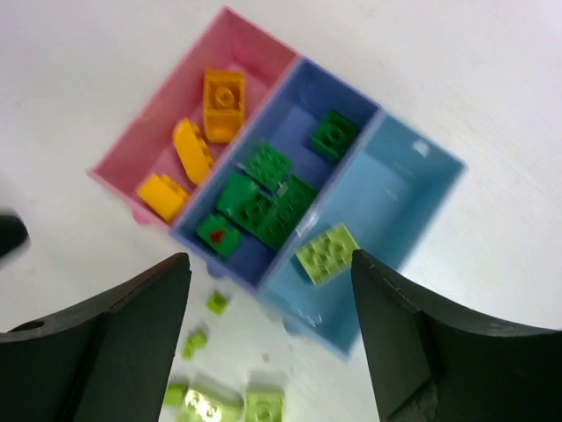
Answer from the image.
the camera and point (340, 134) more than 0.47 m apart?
no
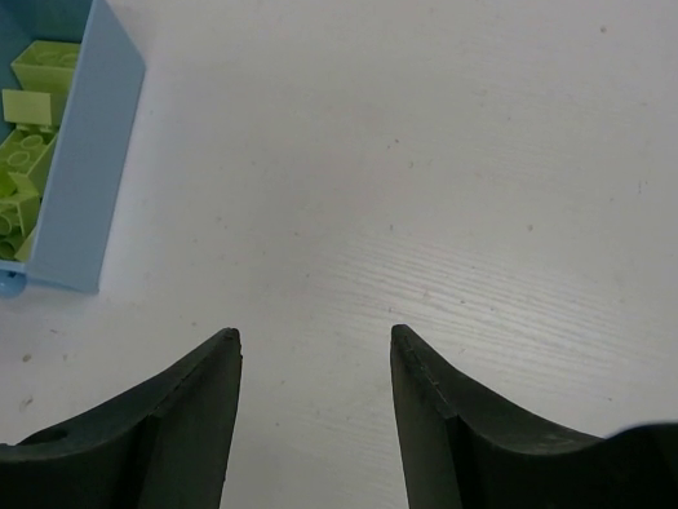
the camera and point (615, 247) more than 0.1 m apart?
yes
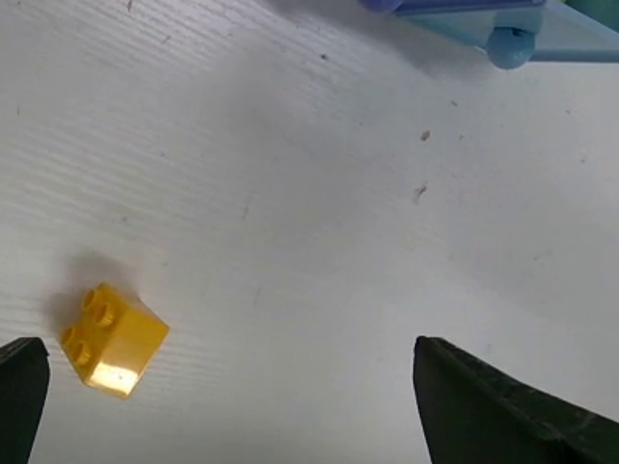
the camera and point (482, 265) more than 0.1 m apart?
yes
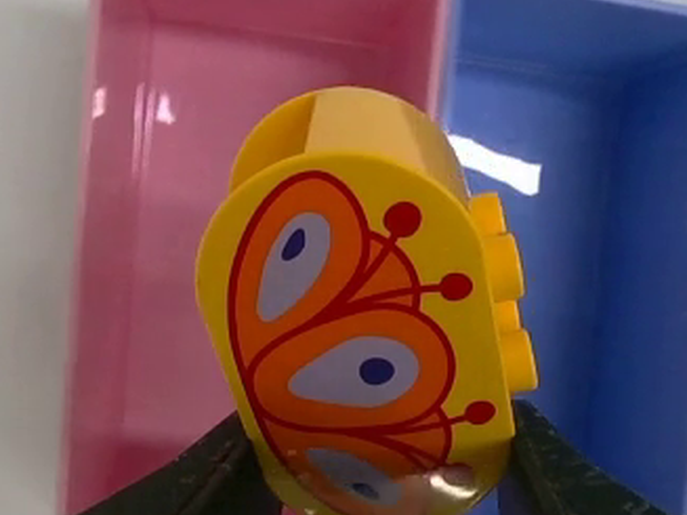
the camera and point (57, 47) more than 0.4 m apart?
no
